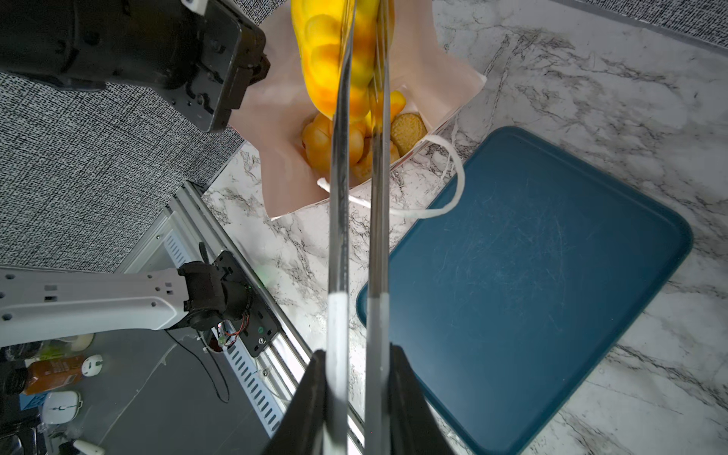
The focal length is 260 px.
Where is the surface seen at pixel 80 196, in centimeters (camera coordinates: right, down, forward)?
(-52.7, -4.3, 48.7)

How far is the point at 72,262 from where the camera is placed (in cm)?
54.4

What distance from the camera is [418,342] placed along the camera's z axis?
38.0 cm

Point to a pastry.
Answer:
(316,58)

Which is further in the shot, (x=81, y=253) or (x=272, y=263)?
(x=81, y=253)

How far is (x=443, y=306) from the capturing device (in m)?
0.38

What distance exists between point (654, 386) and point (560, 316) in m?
0.11

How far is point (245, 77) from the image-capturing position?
15.9cm

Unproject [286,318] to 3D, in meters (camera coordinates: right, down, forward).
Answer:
(-0.124, 0.164, 0.459)

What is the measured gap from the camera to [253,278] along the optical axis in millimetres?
494

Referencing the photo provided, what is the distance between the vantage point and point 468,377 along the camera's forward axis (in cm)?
35.1

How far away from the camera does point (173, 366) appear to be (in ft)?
1.65

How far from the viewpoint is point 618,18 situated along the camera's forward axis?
0.42 m

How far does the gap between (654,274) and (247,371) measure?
24.09 inches

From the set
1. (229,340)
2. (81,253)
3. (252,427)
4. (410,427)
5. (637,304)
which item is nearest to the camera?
(410,427)

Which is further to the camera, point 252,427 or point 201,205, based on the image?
point 201,205

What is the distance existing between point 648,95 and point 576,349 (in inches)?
14.05

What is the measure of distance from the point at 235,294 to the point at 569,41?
69.6cm
